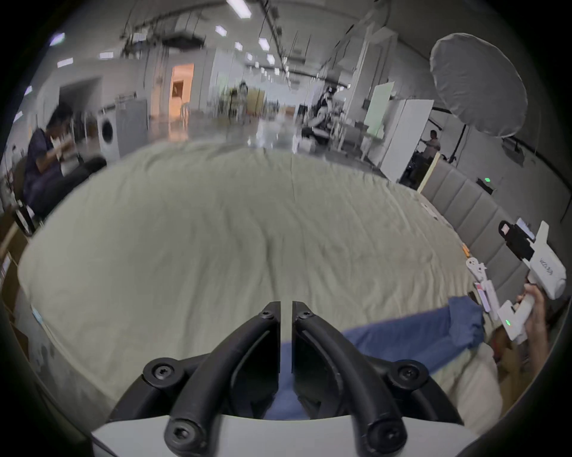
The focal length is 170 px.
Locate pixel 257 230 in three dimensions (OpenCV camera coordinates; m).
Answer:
(-0.064, 0.002, 0.374)

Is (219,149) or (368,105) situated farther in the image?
(368,105)

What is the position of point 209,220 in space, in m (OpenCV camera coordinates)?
(-0.177, -0.021, 0.365)

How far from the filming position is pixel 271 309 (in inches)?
3.72

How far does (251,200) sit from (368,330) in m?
0.415

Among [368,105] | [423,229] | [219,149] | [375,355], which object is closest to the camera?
[375,355]

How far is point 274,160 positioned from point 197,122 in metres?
4.846

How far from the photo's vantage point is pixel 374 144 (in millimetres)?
3669

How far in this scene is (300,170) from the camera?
2.337 feet

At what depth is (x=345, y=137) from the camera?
3962mm

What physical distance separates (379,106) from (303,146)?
2.374 m

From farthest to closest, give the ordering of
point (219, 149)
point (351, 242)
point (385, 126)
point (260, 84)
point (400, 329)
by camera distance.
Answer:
point (260, 84) → point (385, 126) → point (219, 149) → point (351, 242) → point (400, 329)

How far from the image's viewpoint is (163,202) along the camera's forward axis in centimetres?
37.5

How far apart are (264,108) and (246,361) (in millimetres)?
7327

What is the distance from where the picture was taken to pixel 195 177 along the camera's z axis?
500mm

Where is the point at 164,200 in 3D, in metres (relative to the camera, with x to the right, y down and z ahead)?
(-0.332, -0.080, 0.383)

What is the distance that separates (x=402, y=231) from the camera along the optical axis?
1.732ft

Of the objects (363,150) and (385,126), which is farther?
(363,150)

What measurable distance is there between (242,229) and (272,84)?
7228 millimetres

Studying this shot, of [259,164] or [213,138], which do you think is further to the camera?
[213,138]

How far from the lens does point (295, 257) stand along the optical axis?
33.9cm

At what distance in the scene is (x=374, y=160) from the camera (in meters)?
3.617

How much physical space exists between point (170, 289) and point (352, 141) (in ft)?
19.419
